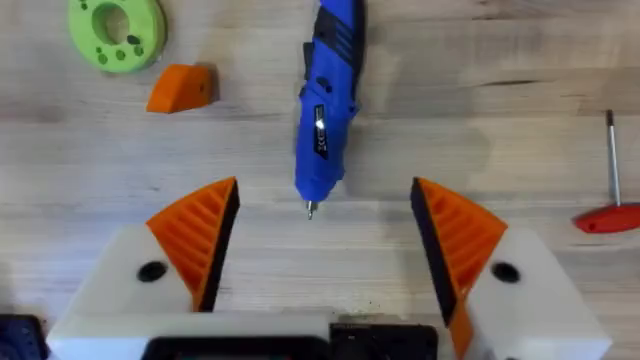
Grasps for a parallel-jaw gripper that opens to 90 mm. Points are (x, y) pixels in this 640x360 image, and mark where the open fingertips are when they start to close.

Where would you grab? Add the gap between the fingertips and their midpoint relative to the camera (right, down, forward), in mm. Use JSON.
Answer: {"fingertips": [[137, 85], [215, 97]], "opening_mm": 70, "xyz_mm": [-130, -73, 321]}

